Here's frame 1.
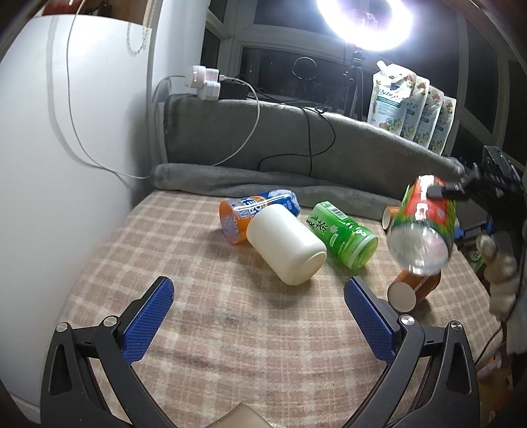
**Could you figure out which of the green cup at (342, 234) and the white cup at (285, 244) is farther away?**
The green cup

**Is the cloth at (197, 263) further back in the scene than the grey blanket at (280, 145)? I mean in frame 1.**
No

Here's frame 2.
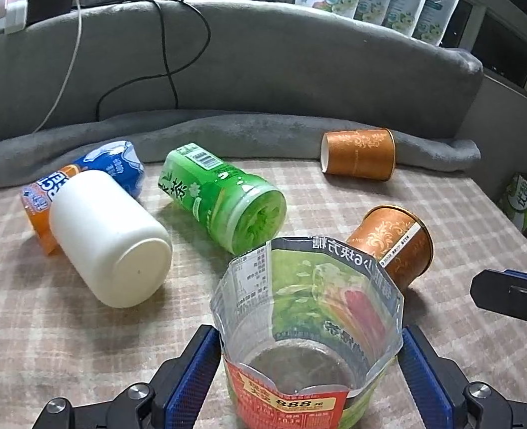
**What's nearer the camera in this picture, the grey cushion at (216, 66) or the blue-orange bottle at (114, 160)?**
The blue-orange bottle

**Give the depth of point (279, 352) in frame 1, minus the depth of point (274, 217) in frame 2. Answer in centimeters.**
-7.4 centimeters

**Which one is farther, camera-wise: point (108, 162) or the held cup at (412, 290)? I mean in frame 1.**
Point (108, 162)

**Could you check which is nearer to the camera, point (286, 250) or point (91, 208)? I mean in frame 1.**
Point (286, 250)

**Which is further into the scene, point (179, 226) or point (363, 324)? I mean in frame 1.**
Point (179, 226)

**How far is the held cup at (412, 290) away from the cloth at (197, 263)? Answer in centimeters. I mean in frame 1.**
28.6 centimeters

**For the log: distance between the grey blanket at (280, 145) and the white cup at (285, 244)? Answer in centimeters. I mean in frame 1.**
24.0 centimeters

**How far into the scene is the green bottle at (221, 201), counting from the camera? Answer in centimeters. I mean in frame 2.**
22.9 centimeters

